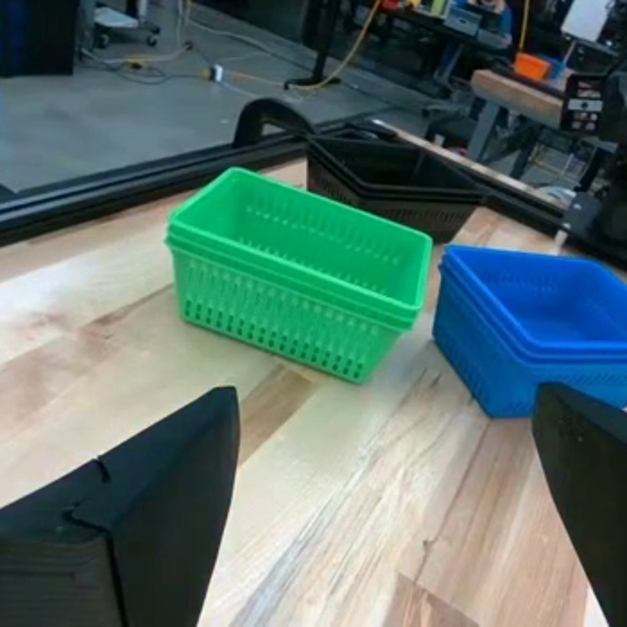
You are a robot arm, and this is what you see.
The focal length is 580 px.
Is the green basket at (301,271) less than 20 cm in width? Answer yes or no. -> Yes.
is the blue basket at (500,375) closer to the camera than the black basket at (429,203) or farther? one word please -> closer
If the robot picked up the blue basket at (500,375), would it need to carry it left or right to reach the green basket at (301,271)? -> left
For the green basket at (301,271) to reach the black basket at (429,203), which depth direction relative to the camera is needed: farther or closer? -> farther
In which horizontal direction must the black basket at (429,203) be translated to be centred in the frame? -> left
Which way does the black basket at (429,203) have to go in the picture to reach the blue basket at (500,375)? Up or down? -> down
